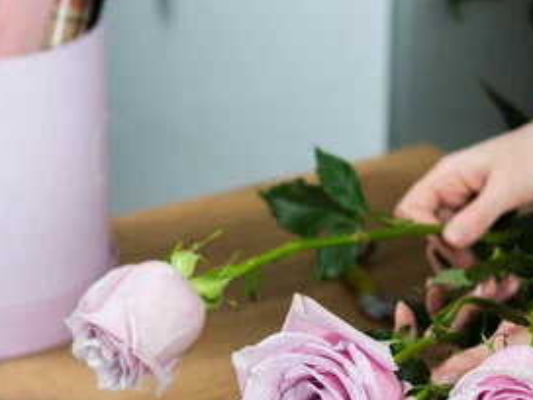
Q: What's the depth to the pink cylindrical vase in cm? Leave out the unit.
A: 162
